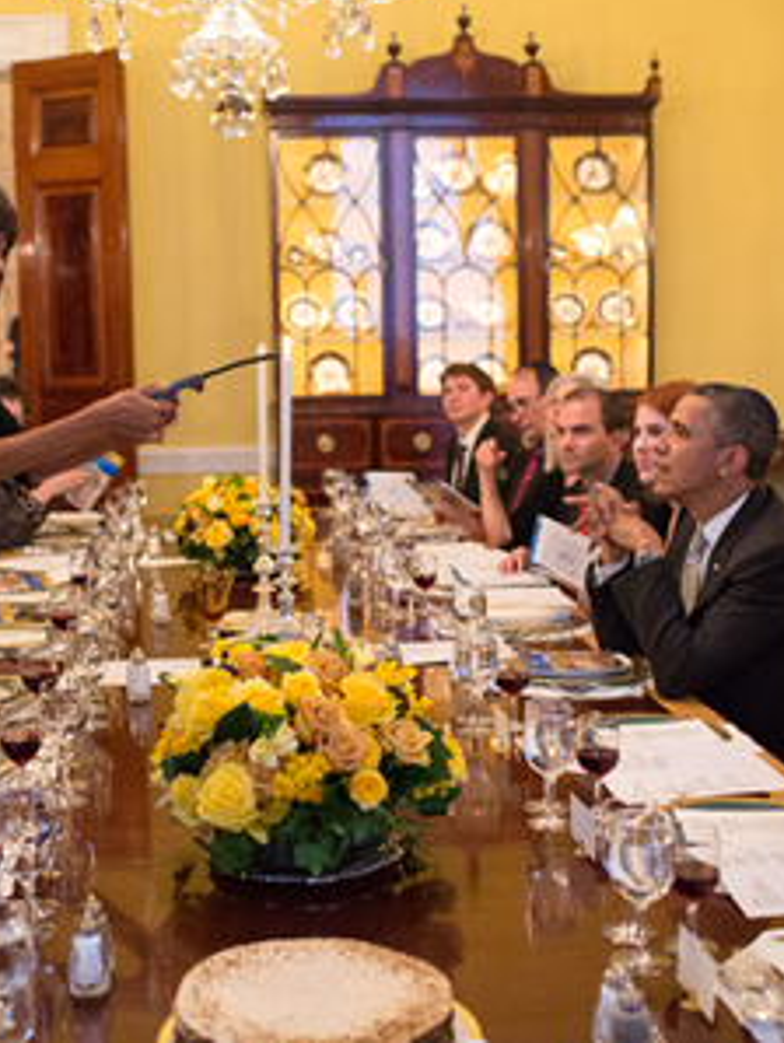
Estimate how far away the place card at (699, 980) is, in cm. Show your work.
Endpoints: (679, 924), (711, 1024)
True size ≈ 9.8 cm
Size in pixels = sqrt((711 - 679)^2 + (1024 - 924)^2) = 105 px
Focal length ≈ 1420 px
Distance from the camera = focal length * true size / size in pixels = 1420 * 9.8 / 105 = 132.5 cm
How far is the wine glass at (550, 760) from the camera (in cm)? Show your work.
Endpoints: (549, 689), (545, 831)
True size ≈ 19.3 cm
Size in pixels = sqrt((549 - 545)^2 + (831 - 689)^2) = 142 px
Distance from the camera = focal length * true size / size in pixels = 1420 * 19.3 / 142 = 193.0 cm
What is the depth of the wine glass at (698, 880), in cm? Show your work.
Endpoints: (686, 827), (688, 932)
True size ≈ 10.6 cm
Size in pixels = sqrt((688 - 686)^2 + (932 - 827)^2) = 105 px
Distance from the camera = focal length * true size / size in pixels = 1420 * 10.6 / 105 = 143.4 cm
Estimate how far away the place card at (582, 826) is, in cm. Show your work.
Endpoints: (572, 792), (592, 859)
True size ≈ 8.7 cm
Size in pixels = sqrt((592 - 572)^2 + (859 - 792)^2) = 70 px
Distance from the camera = focal length * true size / size in pixels = 1420 * 8.7 / 70 = 176.5 cm
